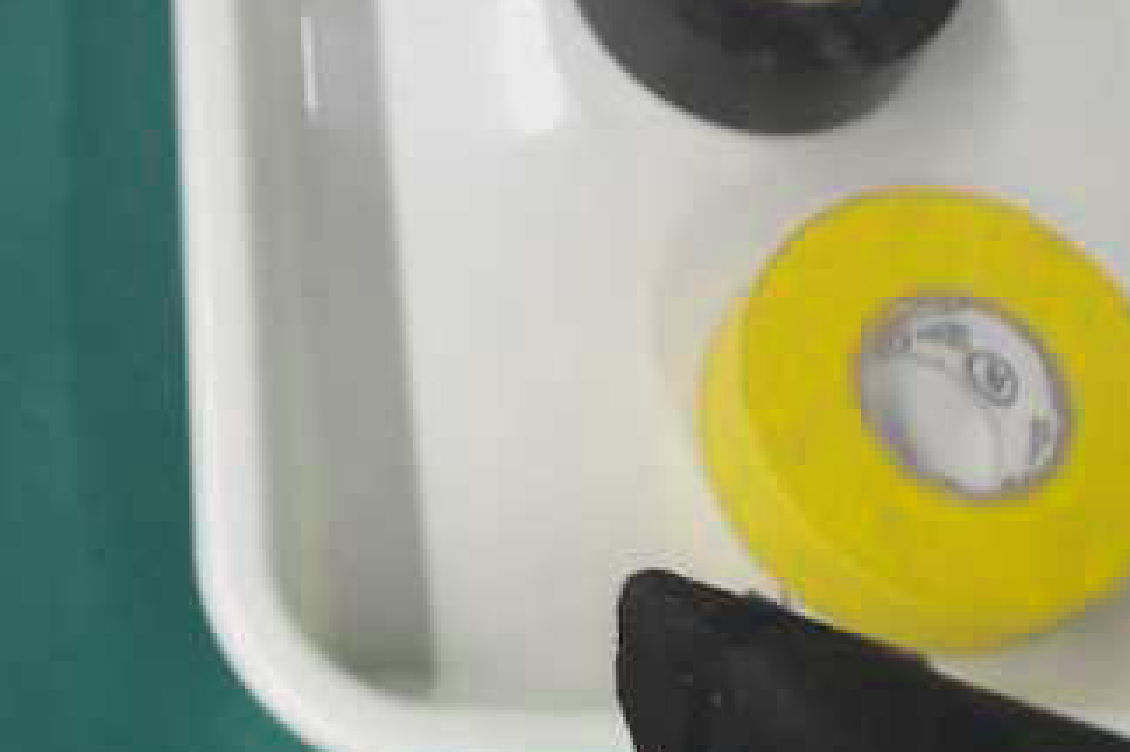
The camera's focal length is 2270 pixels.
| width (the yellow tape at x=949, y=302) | 2.8 inches. |
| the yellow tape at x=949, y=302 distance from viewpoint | 14.1 inches. |
